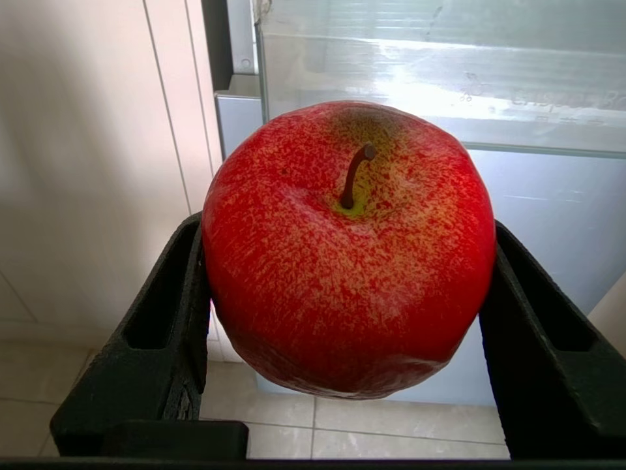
Q: Quick one: depth of the spot at pixel x=475, y=427?
[A] 0.601 metres [B] 0.965 metres
A: B
Q: Which of the two, the spot at pixel x=239, y=121 or the spot at pixel x=0, y=146, is further from the camera?
[A] the spot at pixel x=239, y=121 [B] the spot at pixel x=0, y=146
A: B
Q: i need the depth for the spot at pixel x=187, y=121
[A] 0.971 metres [B] 0.606 metres
A: B
Q: Estimate how far from the lens the spot at pixel x=265, y=414 is.
[A] 0.585 metres [B] 0.989 metres
A: B
Q: is the spot at pixel x=222, y=64 closer than 0.9 metres to the camera
[A] Yes [B] No
A: A
